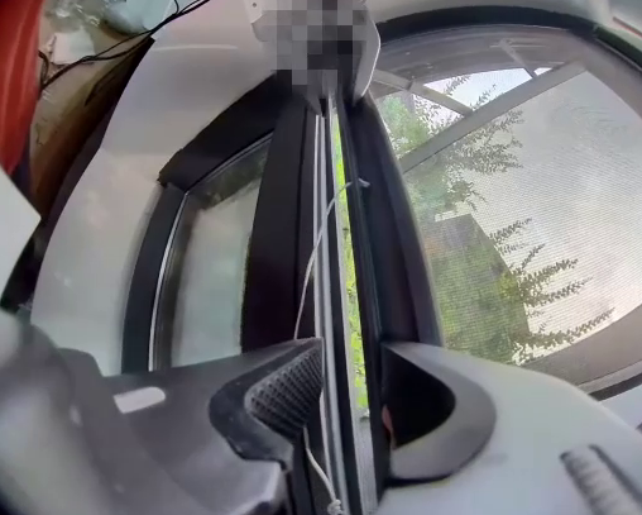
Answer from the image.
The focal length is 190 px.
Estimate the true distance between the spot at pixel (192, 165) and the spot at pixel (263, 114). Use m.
Roughly 0.312m.

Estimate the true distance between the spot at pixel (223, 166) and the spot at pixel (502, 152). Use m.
Roughly 0.809m.

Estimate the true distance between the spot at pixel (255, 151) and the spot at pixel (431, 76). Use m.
Roughly 0.516m.

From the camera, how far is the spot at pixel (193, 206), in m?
Roughly 0.653m.

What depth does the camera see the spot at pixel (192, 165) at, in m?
Roughly 0.557m.

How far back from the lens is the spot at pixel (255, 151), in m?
Roughly 0.526m.

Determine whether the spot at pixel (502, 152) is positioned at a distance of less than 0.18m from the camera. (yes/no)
No.

